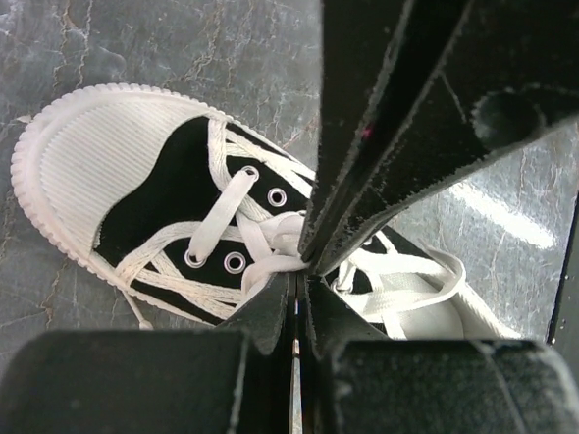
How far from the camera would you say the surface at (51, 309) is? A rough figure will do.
7 inches
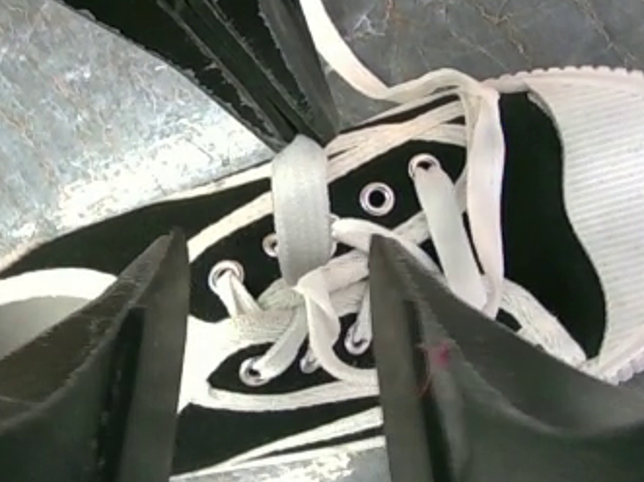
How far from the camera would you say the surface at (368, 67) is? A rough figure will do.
10 inches
